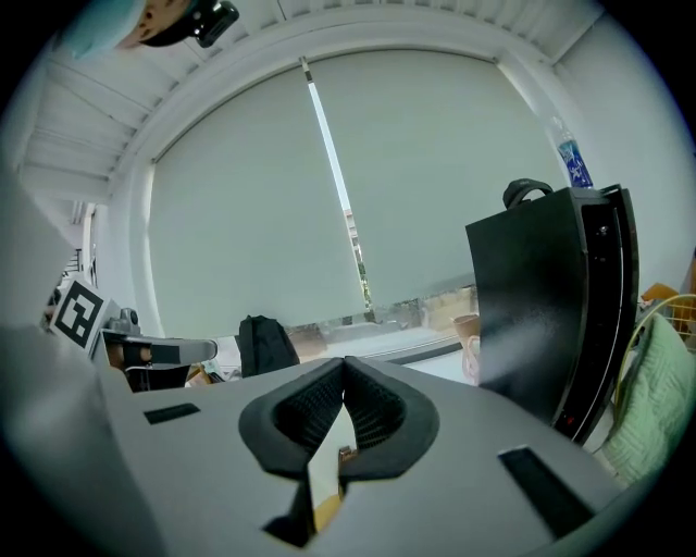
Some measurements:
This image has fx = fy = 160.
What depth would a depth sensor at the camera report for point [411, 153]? 0.693 m.
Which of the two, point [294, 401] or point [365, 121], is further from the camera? Point [365, 121].
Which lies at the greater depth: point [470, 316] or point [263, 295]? Point [263, 295].
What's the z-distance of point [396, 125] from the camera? 0.687 m.
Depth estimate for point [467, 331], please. 0.641 m.
